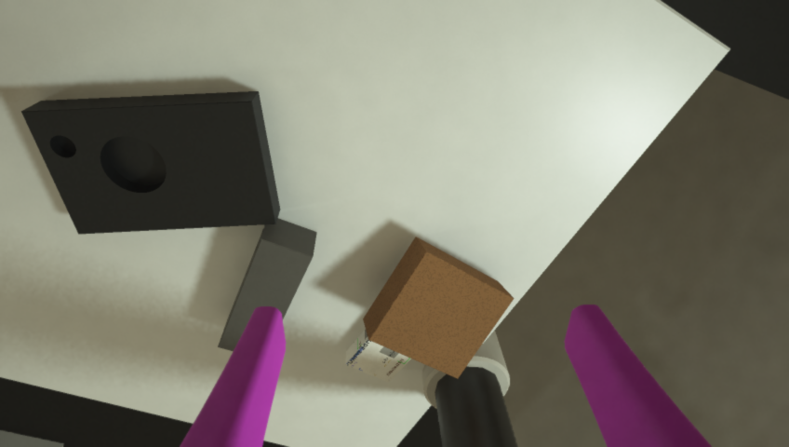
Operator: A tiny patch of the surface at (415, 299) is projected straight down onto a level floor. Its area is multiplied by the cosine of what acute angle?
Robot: Approximately 16 degrees
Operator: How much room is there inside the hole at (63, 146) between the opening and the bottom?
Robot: Approximately 9 mm
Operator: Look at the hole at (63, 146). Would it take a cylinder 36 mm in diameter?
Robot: No
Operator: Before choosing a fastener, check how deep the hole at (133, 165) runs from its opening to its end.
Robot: Approximately 12 mm
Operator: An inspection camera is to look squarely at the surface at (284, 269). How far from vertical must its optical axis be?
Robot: Approximately 0 degrees
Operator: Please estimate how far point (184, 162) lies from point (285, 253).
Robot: Approximately 97 mm
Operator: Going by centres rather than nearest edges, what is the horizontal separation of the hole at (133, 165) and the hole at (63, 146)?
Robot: Approximately 45 mm
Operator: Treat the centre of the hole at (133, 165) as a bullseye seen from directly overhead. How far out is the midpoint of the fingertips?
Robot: Approximately 188 mm
